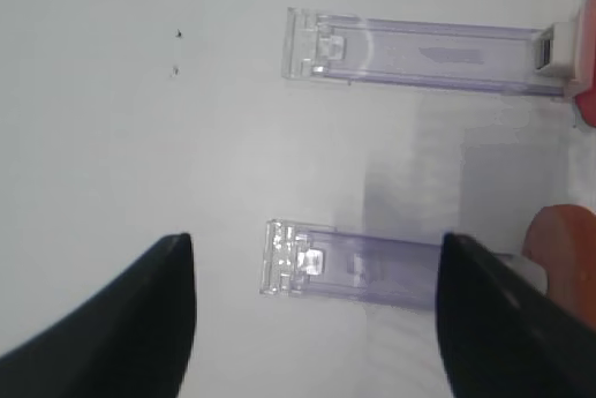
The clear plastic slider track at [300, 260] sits 30.0 centimetres from the camera.
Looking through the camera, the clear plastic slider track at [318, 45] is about 30.7 centimetres away.
